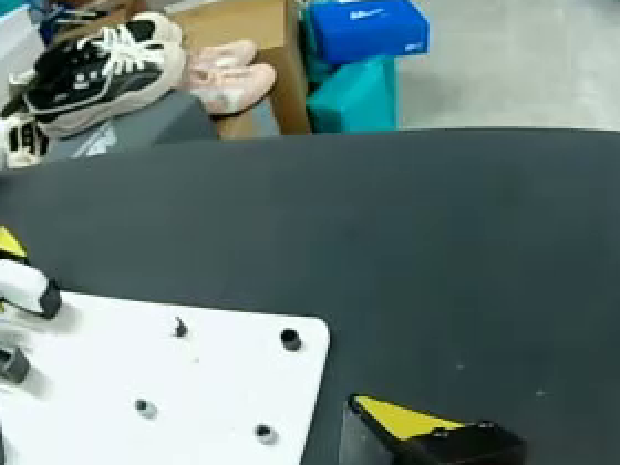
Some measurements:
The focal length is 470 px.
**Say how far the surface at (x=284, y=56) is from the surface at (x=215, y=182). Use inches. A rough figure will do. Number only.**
30

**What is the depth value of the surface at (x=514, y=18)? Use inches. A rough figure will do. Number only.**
76

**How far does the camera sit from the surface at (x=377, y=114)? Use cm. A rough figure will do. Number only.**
132

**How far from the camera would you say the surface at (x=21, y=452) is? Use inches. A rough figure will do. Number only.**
10

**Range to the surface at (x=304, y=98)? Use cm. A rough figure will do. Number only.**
124

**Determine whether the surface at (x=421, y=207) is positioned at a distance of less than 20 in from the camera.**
yes

